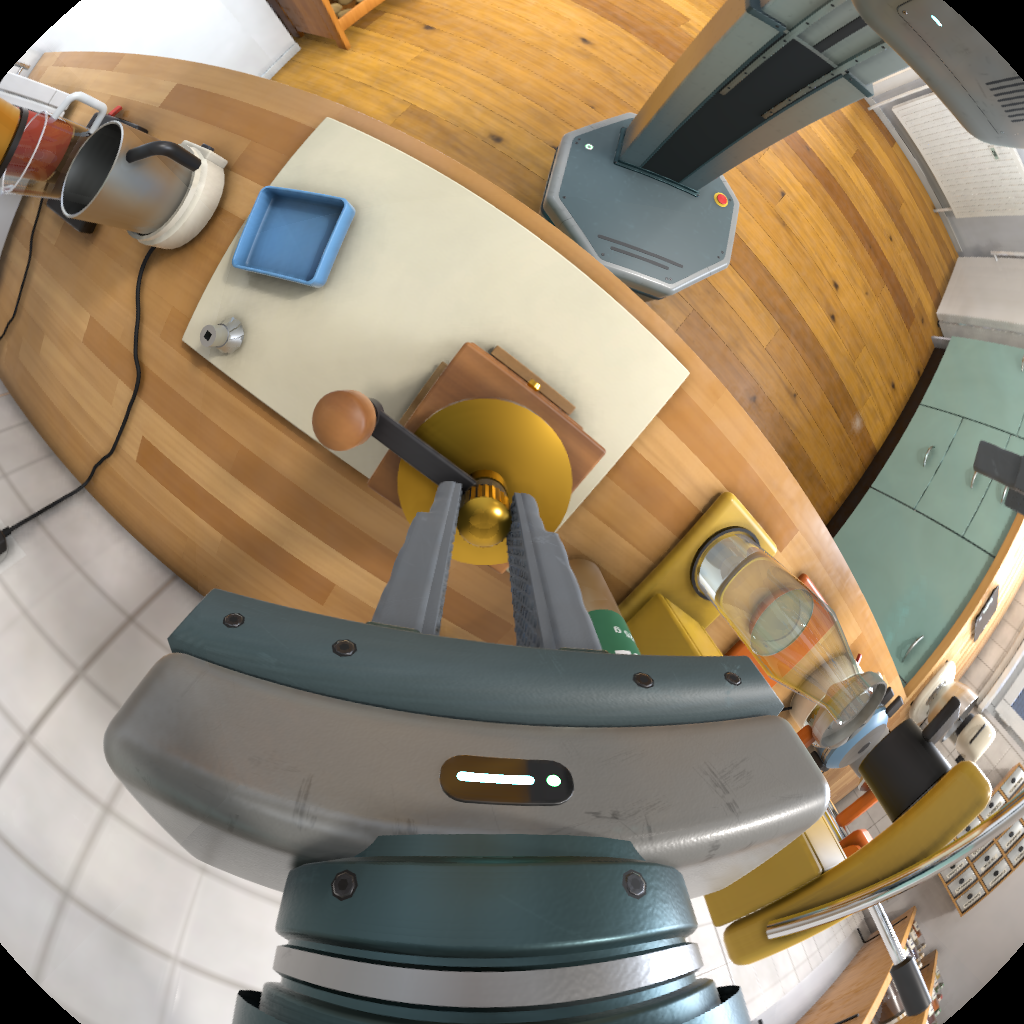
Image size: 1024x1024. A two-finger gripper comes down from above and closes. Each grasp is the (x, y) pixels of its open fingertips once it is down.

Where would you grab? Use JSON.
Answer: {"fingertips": [[221, 359], [230, 310]]}

